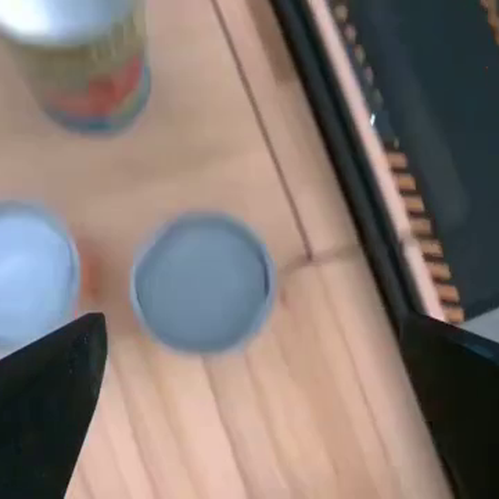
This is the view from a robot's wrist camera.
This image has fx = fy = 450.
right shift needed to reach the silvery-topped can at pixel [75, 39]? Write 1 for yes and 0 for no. 0
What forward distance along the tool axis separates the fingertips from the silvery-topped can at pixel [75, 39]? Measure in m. around 0.091m
